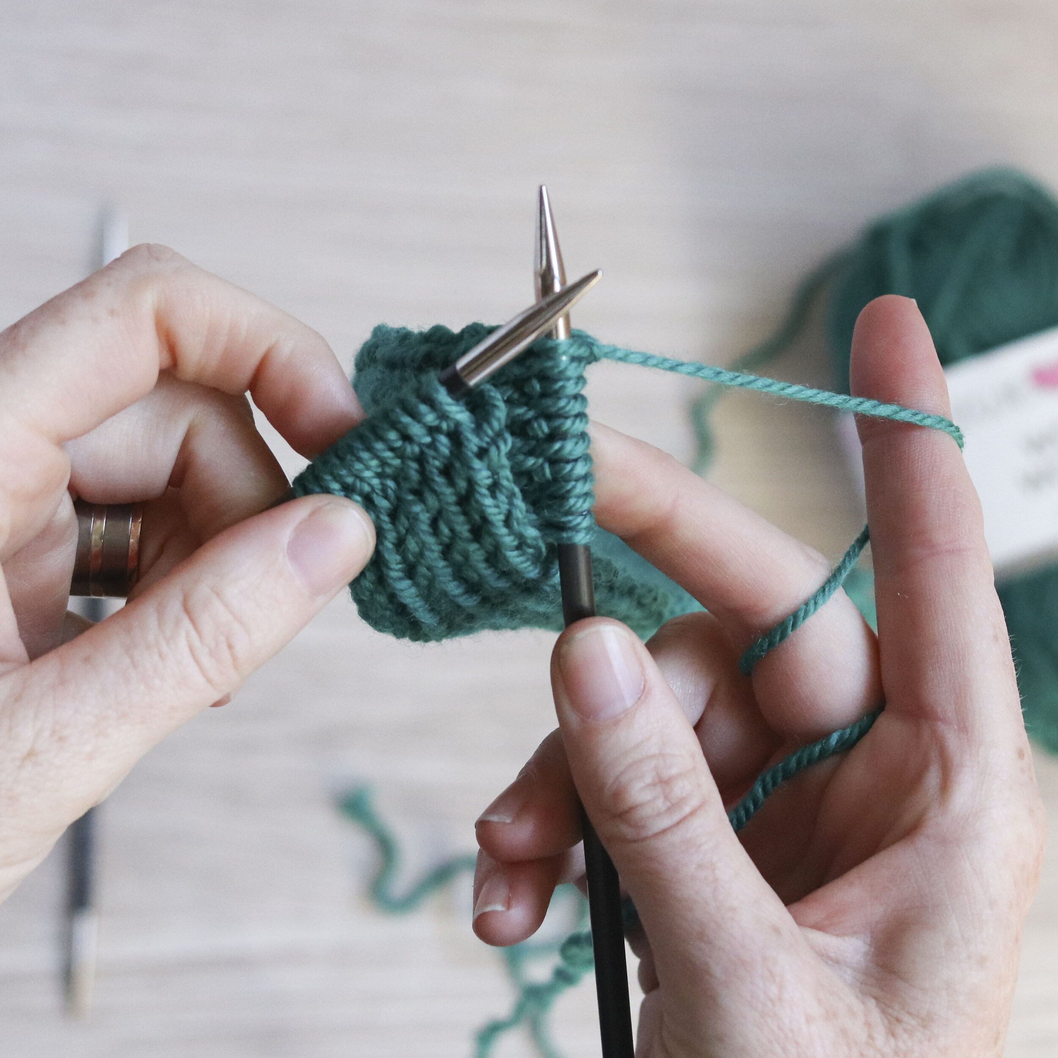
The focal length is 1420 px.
[request] How much distance lies between the knitting needle in background @ (83,830) and the circular knitting needle @ (514,337), point to point? Roughly is fine. Reply in plain English.
[reply] I get 6 inches.
[request] Check the length of the knitting needle in background @ (83,830). Roughly is fine. Reply in plain English.
[reply] Approximately 7 inches.
